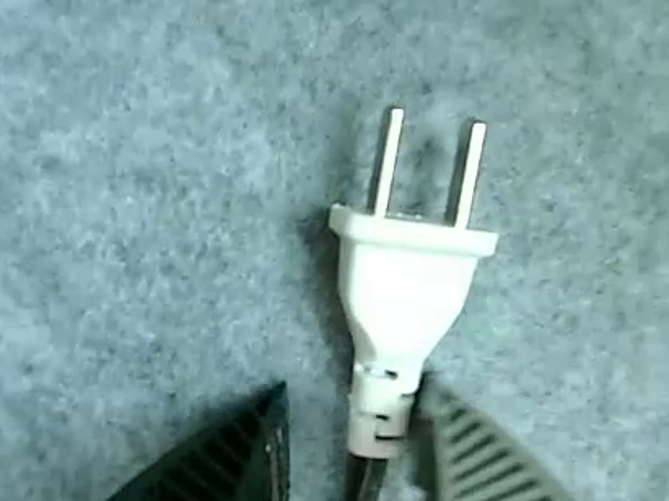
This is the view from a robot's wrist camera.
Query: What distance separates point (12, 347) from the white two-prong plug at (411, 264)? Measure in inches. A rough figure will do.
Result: 2
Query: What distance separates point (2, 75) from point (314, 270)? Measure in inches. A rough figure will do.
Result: 2
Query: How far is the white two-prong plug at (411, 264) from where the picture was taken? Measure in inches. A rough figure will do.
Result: 4
